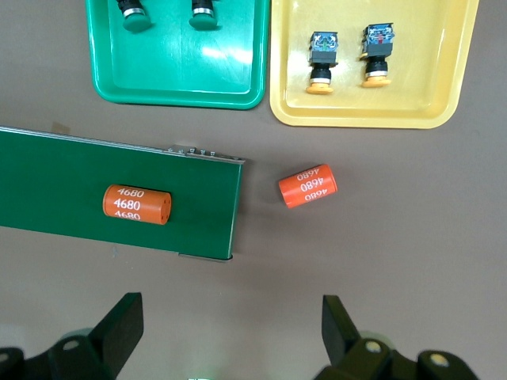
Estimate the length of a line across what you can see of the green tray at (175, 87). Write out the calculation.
Physical size ≈ 25.2 cm
Opposite edges: (90, 55), (266, 55)
Size in the image = 266 − 90 = 176 px
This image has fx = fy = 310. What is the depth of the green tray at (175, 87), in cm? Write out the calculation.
Depth = focal length × physical size / size in the image = 310 × 25.2 / 176 = 44.4 cm
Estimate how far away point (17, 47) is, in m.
0.460
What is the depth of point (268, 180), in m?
0.499
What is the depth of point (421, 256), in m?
0.522
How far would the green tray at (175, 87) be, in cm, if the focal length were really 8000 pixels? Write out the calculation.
Depth = focal length × physical size / size in the image = 8000 × 25.2 / 176 = 1145.5 cm
